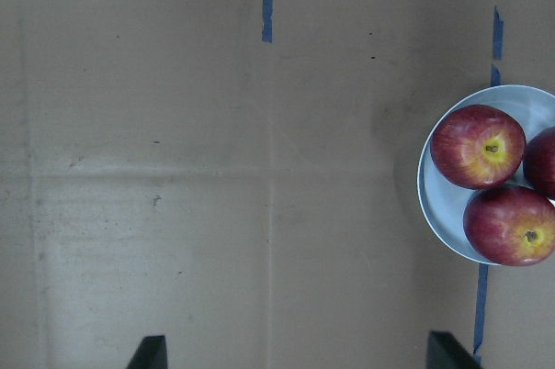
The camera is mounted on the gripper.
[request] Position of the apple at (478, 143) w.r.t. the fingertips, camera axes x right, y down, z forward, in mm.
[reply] [178, -100, 215]
